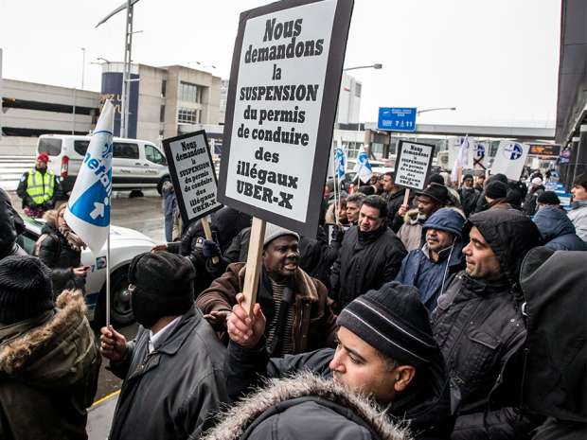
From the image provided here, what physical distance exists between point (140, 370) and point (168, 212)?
25.6 feet

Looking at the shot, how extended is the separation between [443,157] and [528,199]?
1122 inches

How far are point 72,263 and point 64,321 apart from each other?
2.82 metres

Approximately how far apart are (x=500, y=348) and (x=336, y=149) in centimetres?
915

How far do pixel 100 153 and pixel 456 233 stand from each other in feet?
9.22

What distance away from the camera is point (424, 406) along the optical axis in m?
1.51

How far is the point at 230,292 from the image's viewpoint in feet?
10.1

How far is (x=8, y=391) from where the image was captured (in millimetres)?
2006

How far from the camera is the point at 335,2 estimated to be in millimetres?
1629

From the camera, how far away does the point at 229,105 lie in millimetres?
2117

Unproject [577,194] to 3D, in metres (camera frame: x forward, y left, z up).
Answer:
(6.54, -4.05, 0.36)

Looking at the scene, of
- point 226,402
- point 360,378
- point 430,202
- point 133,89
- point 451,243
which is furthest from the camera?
point 133,89

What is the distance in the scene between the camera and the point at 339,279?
468 centimetres

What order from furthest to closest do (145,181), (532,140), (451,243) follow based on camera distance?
(532,140) → (145,181) → (451,243)

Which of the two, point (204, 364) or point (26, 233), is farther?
point (26, 233)

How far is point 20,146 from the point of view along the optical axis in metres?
47.4

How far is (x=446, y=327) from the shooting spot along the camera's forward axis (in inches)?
98.6

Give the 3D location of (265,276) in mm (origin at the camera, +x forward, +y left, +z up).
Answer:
(2986, 182, -370)

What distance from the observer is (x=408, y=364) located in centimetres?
154

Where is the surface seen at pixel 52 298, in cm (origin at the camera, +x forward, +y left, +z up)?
(224, 118, -38)

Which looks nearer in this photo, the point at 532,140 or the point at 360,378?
the point at 360,378

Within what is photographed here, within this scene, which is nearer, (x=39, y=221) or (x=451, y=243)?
(x=451, y=243)

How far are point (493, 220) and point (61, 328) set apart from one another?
2297 millimetres
